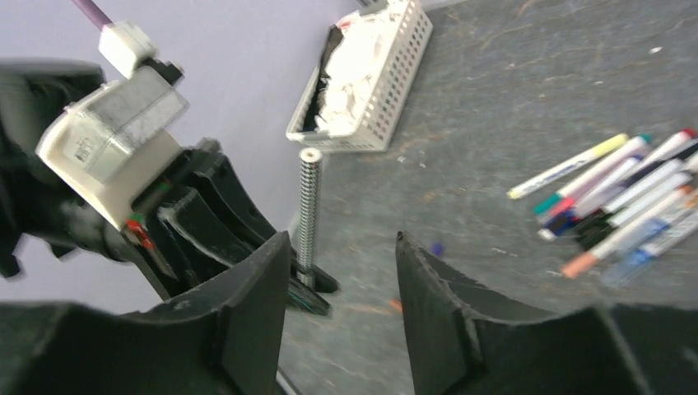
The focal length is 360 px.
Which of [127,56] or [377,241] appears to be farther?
[377,241]

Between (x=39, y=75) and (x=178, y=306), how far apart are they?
0.638 feet

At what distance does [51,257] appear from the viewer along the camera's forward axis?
52.9 centimetres

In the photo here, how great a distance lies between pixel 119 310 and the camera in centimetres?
59.9

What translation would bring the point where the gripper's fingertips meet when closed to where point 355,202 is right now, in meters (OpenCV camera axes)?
(0.016, -0.011, 0.451)

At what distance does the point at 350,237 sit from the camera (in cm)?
57.5

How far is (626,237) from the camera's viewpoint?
31.5cm

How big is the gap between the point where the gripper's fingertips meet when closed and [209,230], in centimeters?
8.6

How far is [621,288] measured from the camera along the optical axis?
1.017 ft

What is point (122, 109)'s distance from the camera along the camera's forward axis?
0.148 m

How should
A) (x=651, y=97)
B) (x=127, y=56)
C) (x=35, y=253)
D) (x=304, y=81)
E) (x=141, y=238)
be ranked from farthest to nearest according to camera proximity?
(x=304, y=81), (x=35, y=253), (x=651, y=97), (x=141, y=238), (x=127, y=56)

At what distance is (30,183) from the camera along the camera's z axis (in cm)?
22.1

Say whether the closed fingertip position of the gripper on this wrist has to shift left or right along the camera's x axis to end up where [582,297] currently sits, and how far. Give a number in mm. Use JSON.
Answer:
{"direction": "right", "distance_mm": 220}

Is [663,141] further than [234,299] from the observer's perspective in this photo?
Yes

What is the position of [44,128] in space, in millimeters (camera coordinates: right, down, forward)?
(-170, -39, 198)

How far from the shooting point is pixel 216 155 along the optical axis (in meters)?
0.210

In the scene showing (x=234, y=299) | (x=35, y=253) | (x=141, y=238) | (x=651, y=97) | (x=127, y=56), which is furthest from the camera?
(x=35, y=253)

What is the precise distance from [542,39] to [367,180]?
32.1 cm

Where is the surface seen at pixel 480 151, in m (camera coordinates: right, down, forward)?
(0.177, -0.064, 0.473)

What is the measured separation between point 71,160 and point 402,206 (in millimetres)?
421

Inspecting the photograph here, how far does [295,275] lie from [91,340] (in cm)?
19.3

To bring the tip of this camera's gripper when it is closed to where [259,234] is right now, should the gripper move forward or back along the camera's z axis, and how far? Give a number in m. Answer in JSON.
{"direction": "forward", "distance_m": 0.072}

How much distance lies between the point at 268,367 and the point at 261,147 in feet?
2.091

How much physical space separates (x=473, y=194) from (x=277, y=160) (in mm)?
419

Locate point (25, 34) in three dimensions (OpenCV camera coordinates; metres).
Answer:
(-0.424, -0.216, 0.467)

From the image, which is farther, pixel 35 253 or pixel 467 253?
pixel 35 253

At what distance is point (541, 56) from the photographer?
469 millimetres
